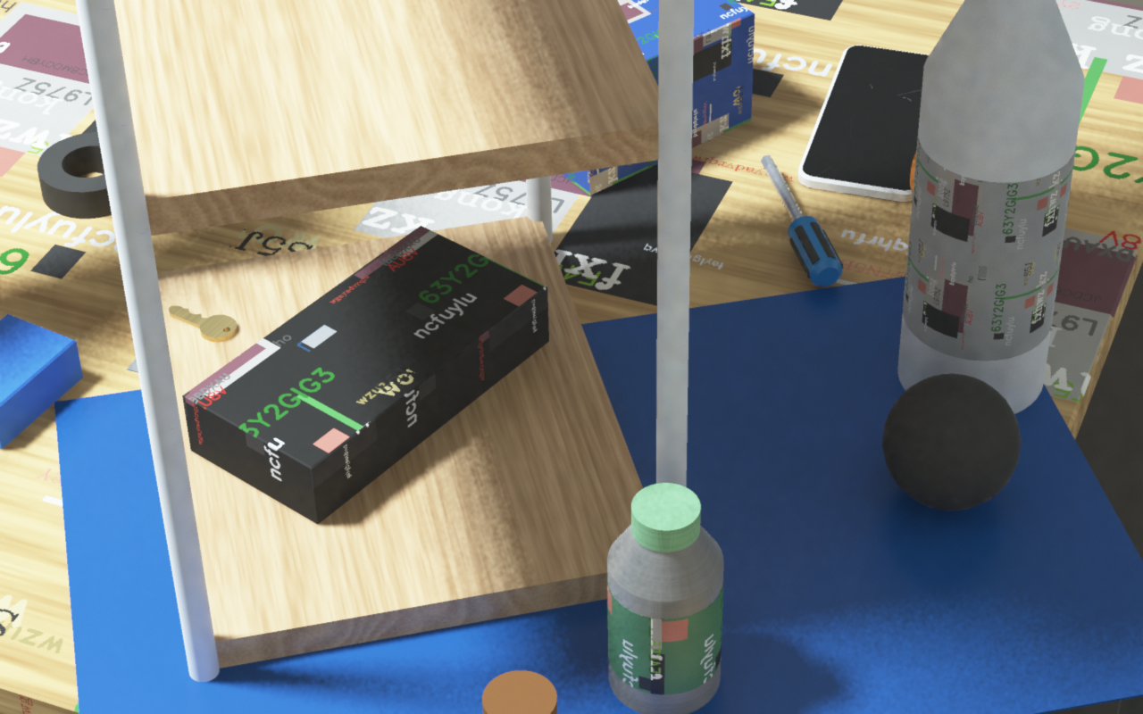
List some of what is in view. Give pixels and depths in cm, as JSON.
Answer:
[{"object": "screwdriver", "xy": [805, 235], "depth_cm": 136.6}, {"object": "ball", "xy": [951, 442], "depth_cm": 117.8}]

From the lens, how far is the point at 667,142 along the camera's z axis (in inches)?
39.88

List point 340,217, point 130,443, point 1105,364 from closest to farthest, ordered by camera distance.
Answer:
point 130,443 → point 340,217 → point 1105,364

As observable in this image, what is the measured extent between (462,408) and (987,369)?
10.45 inches

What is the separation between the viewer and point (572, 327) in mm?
1310

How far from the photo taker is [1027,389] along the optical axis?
4.172 feet

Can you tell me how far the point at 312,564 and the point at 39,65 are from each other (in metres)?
0.510

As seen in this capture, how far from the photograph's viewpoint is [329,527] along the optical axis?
1.196 meters

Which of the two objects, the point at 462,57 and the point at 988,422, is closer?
the point at 462,57

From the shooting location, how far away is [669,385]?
1095 millimetres

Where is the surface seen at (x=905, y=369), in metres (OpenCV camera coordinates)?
(0.173, 0.007, 1.287)

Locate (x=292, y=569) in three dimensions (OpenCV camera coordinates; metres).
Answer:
(-0.132, 0.101, 1.174)

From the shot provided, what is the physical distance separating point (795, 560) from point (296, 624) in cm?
24.2

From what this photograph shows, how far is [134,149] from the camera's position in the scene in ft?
3.143

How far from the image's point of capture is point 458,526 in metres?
1.195

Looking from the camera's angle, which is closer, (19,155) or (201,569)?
(201,569)

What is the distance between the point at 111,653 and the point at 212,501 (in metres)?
0.095

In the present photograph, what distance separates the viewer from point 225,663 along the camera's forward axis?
3.769 ft
